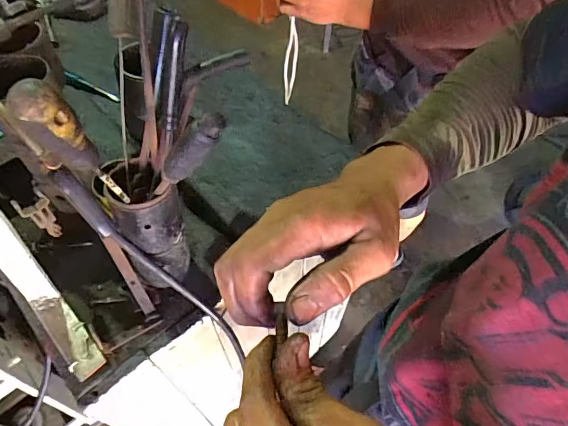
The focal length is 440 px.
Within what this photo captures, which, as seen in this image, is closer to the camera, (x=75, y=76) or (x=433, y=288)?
(x=433, y=288)

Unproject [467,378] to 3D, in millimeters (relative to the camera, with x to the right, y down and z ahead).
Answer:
(124, 112, 311)

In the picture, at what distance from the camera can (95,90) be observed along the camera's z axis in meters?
0.85

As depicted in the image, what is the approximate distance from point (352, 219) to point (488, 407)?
0.15m

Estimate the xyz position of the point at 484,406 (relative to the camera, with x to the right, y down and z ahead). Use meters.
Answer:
(0.127, 0.124, 0.294)

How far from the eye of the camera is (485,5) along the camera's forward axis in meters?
0.64

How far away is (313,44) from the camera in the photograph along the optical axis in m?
2.28

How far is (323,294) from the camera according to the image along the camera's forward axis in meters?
0.25

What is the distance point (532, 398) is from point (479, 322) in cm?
5.4

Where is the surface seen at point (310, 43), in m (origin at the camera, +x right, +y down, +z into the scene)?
(0.132, -0.860, 2.265)

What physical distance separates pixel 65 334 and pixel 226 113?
47.6 centimetres

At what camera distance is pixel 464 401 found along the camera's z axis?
12.35 inches

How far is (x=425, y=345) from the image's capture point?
0.37m

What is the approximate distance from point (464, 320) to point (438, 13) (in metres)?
0.54

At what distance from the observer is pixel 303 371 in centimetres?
23.1

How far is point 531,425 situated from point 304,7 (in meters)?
0.67

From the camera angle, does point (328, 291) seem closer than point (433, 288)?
Yes

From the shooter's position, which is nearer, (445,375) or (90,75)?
(445,375)

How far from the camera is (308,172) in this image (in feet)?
2.51

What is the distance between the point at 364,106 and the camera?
1.01 metres

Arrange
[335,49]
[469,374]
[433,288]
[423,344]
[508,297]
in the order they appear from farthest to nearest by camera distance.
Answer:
1. [335,49]
2. [433,288]
3. [423,344]
4. [469,374]
5. [508,297]

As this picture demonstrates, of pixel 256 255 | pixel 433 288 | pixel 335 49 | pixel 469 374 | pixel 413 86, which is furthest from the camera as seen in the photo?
pixel 335 49

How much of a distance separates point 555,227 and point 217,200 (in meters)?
0.52
